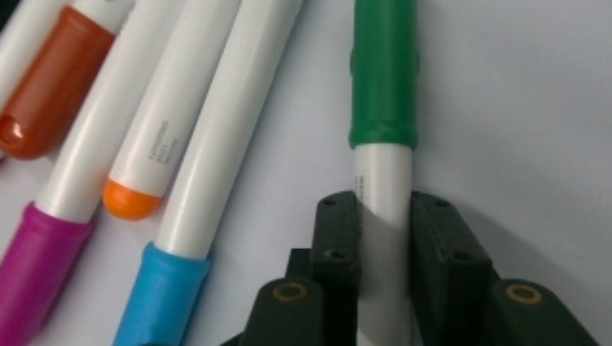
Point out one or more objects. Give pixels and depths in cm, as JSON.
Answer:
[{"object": "orange marker", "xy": [159, 109], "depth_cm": 12.3}, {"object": "blue marker", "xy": [213, 186], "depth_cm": 11.7}, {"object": "brown marker", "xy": [54, 71], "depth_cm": 13.2}, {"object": "green marker", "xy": [381, 157], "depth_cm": 8.7}, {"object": "purple marker", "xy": [79, 174], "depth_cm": 12.7}]

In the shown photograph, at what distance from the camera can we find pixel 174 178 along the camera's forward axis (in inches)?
5.09

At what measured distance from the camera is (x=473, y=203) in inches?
4.25

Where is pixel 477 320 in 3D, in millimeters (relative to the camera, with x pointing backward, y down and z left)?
(-69, 26, -30)

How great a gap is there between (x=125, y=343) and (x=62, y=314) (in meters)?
0.037

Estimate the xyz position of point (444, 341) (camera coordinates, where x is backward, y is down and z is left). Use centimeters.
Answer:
(-7.0, 3.0, -2.4)

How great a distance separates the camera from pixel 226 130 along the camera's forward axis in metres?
0.118

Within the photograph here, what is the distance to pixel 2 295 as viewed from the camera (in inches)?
4.95

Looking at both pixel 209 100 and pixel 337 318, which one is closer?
pixel 337 318

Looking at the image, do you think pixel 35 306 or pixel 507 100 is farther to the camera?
pixel 35 306

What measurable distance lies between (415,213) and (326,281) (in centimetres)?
2.6

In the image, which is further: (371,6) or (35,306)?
(35,306)

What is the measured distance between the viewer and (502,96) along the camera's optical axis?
10.9 centimetres

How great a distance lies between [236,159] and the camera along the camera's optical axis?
12.0 centimetres

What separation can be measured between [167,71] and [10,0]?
0.204ft

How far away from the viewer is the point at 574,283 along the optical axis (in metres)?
0.099

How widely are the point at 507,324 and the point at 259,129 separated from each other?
8.8 cm

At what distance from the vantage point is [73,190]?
127mm
